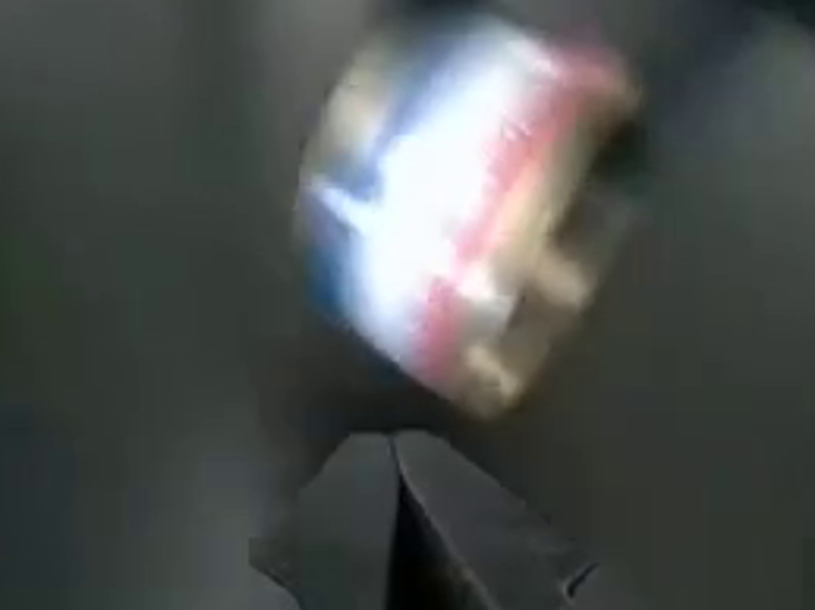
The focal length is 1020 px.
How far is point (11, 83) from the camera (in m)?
0.35
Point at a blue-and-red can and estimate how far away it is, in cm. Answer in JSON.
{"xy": [464, 221], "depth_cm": 20.9}
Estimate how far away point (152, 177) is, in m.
0.33
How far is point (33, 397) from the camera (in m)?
0.29
